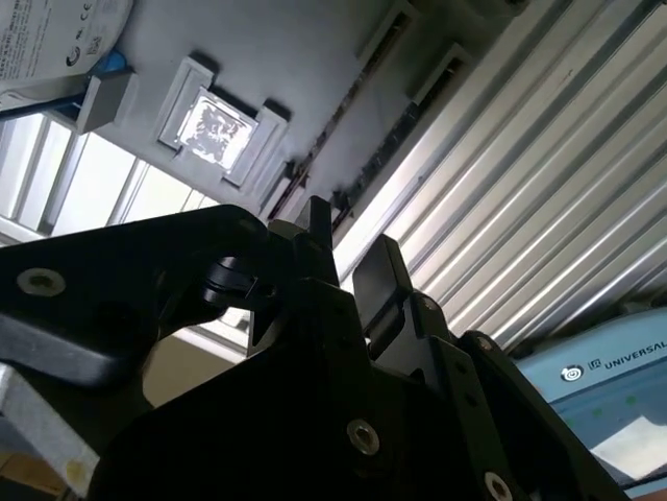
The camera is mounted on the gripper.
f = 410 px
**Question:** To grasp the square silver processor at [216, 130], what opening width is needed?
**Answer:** about 3.6 centimeters

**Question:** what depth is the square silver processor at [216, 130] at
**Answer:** about 23.8 centimeters

